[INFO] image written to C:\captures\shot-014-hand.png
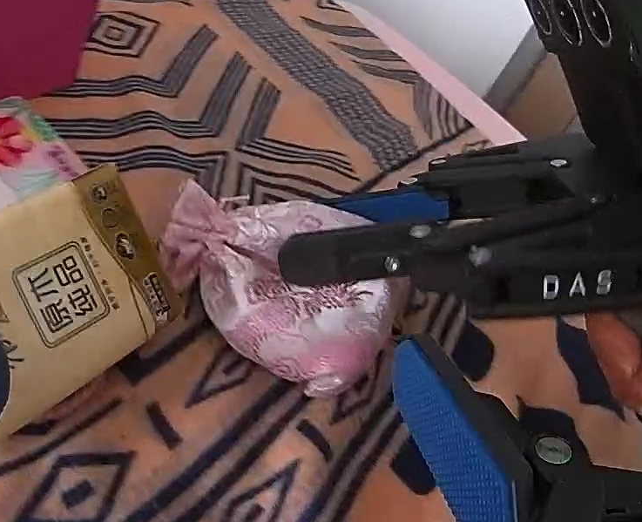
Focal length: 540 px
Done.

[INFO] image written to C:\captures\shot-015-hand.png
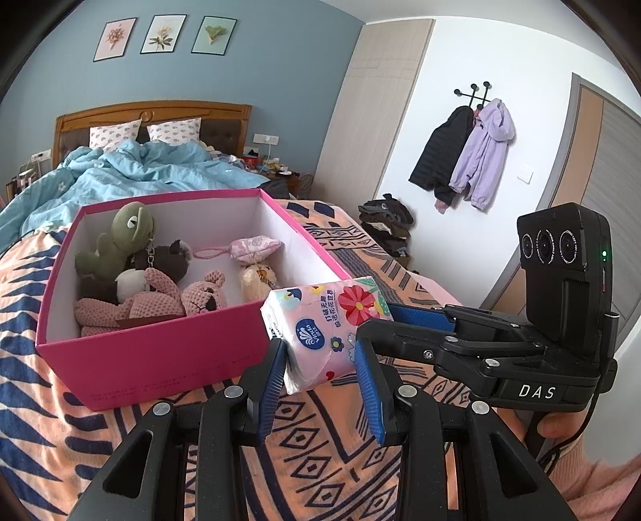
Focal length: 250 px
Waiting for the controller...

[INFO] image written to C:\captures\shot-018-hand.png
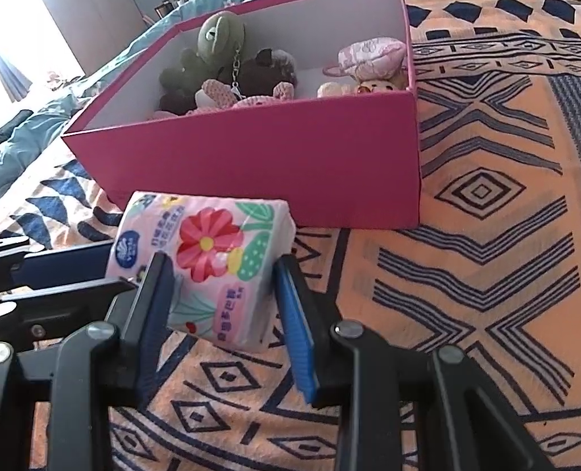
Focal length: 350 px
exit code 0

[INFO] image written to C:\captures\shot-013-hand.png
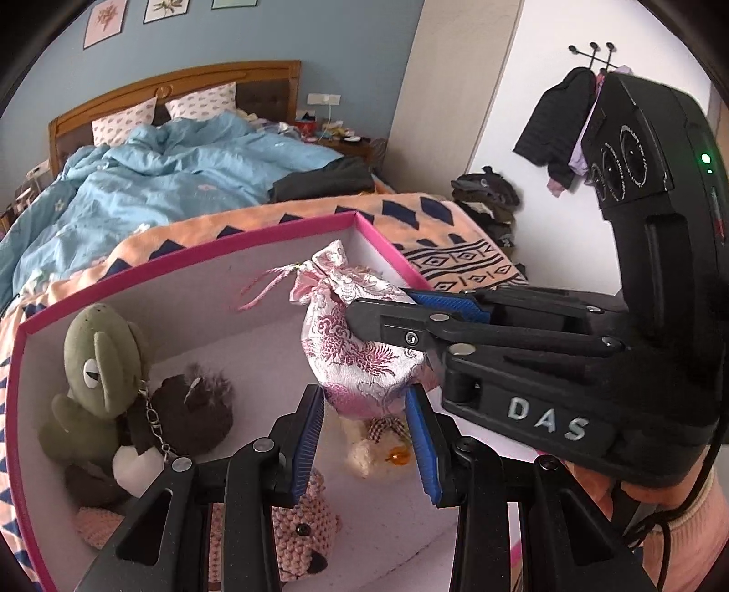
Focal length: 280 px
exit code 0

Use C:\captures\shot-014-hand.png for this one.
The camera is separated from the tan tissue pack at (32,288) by 12 cm.
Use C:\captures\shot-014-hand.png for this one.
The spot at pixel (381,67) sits 40 cm from the camera.
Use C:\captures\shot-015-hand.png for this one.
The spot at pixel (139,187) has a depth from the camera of 75 cm.
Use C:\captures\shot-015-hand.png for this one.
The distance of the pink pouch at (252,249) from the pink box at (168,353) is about 19 cm.
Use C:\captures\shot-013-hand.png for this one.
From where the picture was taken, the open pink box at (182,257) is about 15 cm away.
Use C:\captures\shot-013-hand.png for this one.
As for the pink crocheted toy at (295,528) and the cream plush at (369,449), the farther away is the cream plush.
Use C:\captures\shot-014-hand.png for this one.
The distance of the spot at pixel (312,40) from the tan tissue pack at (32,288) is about 31 cm.
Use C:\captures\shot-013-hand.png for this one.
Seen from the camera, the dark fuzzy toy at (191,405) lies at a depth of 14 cm.
